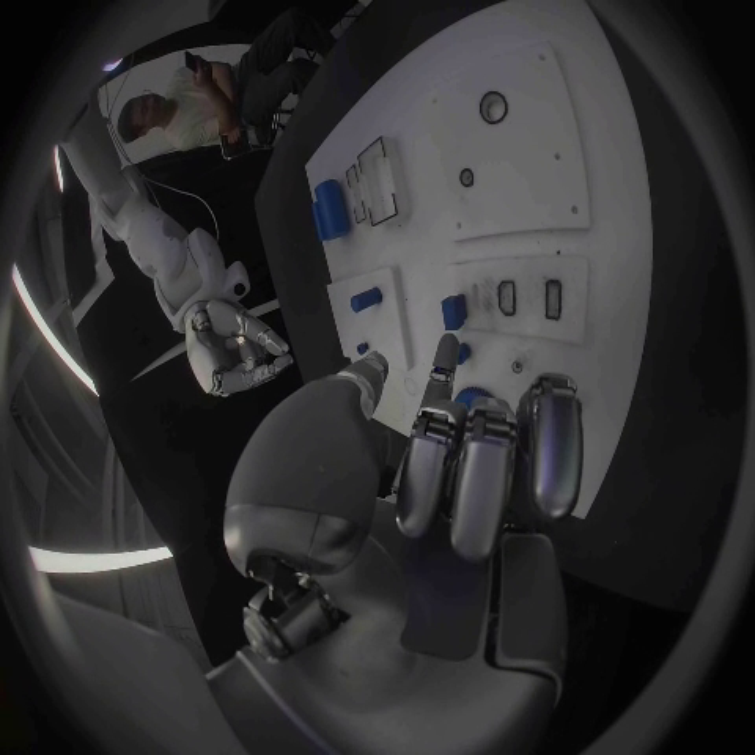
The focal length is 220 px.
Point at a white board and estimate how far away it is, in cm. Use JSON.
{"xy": [478, 282], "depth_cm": 15.4}
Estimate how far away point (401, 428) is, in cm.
32.4
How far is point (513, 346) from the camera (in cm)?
15.5
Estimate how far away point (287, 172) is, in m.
0.299
